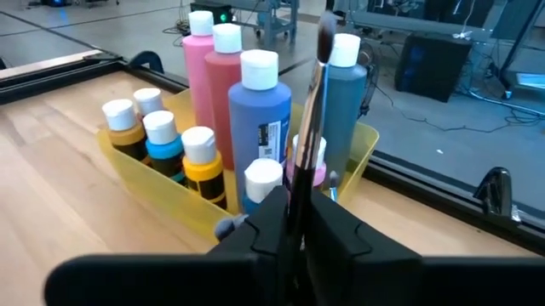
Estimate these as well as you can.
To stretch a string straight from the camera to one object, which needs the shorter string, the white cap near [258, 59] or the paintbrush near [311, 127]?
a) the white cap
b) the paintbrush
b
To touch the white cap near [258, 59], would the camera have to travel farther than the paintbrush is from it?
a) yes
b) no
a
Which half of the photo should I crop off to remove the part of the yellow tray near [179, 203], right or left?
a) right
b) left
b
